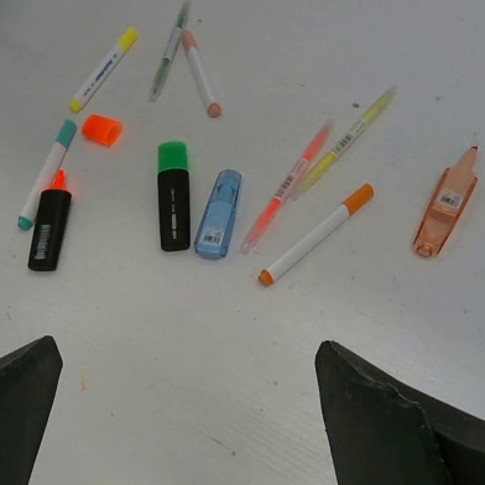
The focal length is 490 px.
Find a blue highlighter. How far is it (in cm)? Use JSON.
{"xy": [217, 213], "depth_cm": 39.5}
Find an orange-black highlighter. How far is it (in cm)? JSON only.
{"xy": [50, 223], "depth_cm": 41.1}
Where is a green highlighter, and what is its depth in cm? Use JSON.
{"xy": [171, 194], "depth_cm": 40.7}
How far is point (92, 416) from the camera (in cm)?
34.6
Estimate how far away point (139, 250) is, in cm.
40.3
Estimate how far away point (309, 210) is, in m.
0.400
